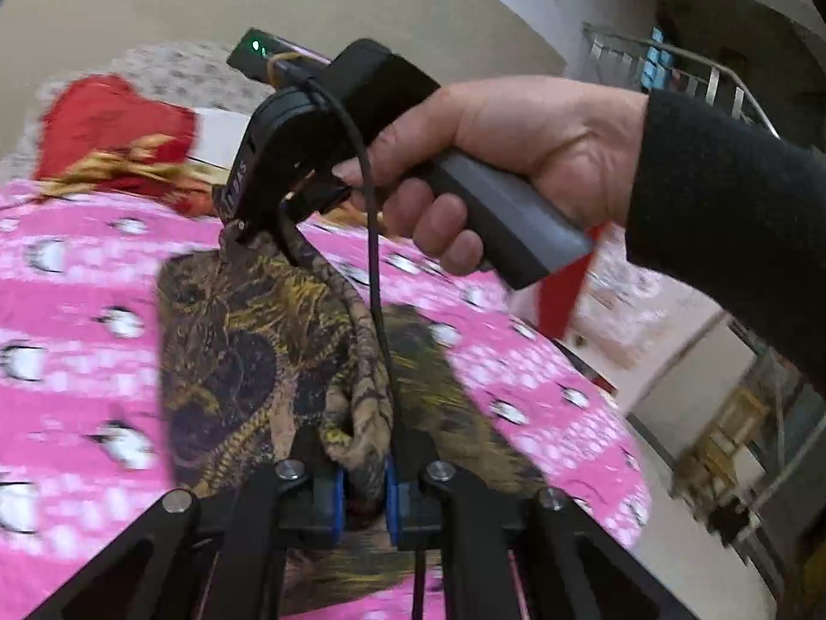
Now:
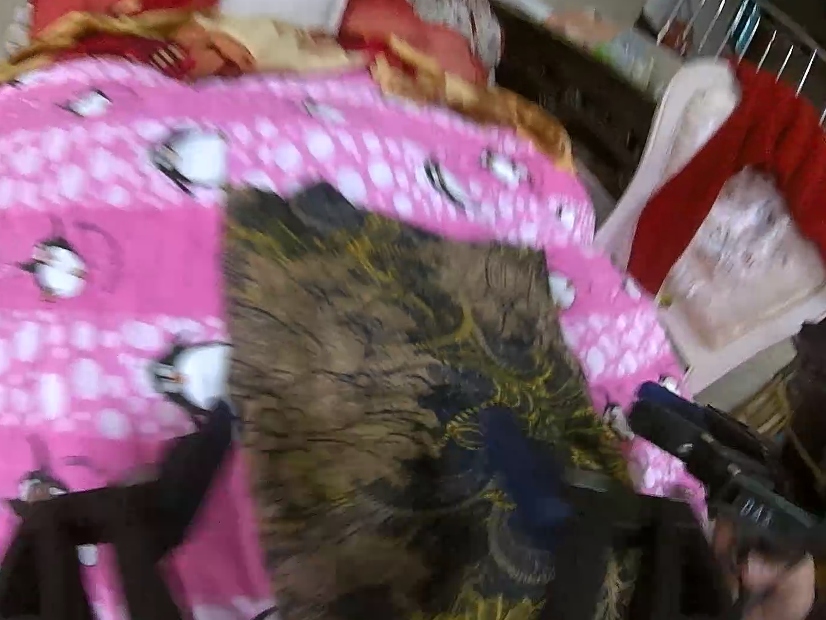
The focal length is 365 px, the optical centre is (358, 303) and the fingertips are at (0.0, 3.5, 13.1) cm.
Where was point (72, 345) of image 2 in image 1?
[139, 361]
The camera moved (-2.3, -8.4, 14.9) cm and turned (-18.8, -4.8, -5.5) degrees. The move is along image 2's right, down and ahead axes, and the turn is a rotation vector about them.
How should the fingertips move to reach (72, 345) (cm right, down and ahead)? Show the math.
Match in image 1: (139, 361)
Lens distortion: noticeable, but triangulation still works here
With the camera's turn undone = (139, 361) rotated by (18.8, 4.8, 5.5) degrees = (178, 221)
Shift in y = 221 − 345 = -124 px
Pixels from centre = 221 − 303 = -82 px
Depth = (focal length × move down − pixels from centre × move ahead) / shift = (365 × (-8.4) − (-82) × 14.9) / (-124) = (-3066 − (-1221.8)) / (-124) = -1844.2 / (-124) = 14.9 cm
Right of the camera ≈ -15.1 cm
Down from the camera ≈ 2.2 cm
From the fingertips = (right, down, depth) − fingertips = (-15.1, 2.2, 14.9) − (0.0, 3.5, 13.1) = (-15.1, -1.3, 1.8) cm
Between the fingers? no
